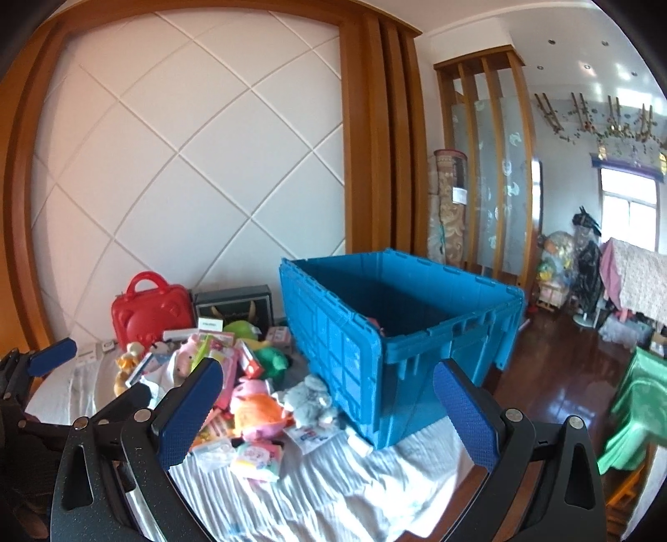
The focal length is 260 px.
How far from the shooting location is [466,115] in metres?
1.295

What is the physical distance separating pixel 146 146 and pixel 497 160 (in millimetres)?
1861

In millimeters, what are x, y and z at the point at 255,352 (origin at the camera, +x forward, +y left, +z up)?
(657, 196, -183)

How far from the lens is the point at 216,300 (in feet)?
2.686

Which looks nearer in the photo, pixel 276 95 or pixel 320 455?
pixel 320 455

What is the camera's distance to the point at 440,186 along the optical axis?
4.418ft

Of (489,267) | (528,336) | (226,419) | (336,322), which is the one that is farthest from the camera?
(528,336)

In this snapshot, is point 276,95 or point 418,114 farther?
point 418,114

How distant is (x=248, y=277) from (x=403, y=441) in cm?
87.5

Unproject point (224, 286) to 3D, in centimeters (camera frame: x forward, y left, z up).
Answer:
(102.8, 43.9, -0.8)

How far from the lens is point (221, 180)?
912mm

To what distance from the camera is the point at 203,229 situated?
92.8cm

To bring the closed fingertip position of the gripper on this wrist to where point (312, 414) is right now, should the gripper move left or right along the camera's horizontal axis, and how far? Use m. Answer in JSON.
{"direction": "left", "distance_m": 0.032}

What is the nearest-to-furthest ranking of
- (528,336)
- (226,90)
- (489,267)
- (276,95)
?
(226,90) → (276,95) → (489,267) → (528,336)

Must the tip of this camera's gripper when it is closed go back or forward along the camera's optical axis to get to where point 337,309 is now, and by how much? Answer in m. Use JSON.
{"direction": "forward", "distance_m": 0.295}

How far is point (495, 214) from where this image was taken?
1361 mm

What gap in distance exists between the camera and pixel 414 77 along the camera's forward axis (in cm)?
103.1

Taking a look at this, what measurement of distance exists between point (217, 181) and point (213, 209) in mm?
114

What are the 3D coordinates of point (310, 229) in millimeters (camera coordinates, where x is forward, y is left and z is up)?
(1162, 80, 251)

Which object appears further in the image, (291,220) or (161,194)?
(291,220)

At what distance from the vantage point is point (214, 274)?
3.267 ft

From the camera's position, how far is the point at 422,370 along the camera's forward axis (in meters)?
0.373

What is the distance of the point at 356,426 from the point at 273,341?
40.1 cm

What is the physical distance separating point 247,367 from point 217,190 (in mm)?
707

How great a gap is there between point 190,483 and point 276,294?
2.932 ft

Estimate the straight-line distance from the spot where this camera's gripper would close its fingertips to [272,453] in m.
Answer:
0.405

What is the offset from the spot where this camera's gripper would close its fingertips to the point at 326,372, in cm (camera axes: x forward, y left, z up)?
(35.9, 0.5, -13.9)
